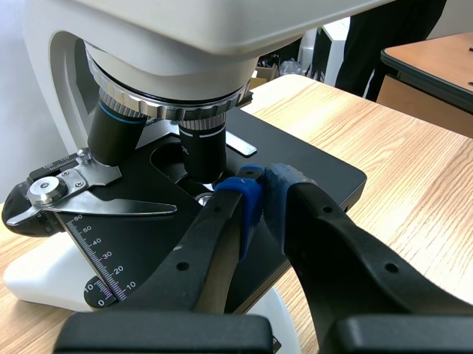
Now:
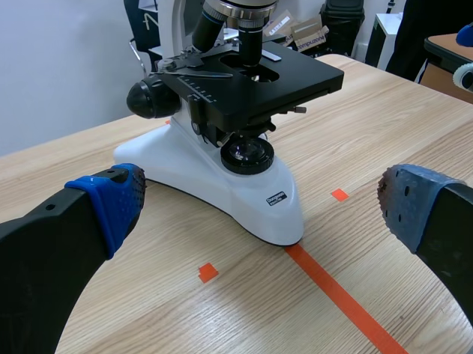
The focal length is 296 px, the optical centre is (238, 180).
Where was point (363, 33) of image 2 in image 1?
[306, 37]
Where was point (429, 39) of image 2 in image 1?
[386, 51]
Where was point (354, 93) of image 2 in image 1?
[325, 126]
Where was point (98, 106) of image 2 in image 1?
[19, 141]
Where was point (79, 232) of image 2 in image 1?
on the gripper
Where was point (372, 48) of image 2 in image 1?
[318, 53]
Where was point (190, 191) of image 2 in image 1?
hidden
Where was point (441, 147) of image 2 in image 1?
[439, 196]
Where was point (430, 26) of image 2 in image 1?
[377, 34]
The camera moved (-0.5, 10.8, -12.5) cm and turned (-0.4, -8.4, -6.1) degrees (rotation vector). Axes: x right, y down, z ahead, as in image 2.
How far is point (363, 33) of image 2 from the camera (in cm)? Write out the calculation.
Same point in image 1: (306, 37)
Lens distortion: small
With the camera's turn undone = (306, 37) rotated by (0.4, 8.4, 6.1) degrees = (370, 38)
Parallax in x = 370 − 363 = 7 px, too small to triangulate
Depth ≈ 216.8 cm
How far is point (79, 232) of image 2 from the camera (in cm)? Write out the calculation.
Same point in image 1: it moves with the camera, so can't triangulate
Depth ≈ 8.2 cm
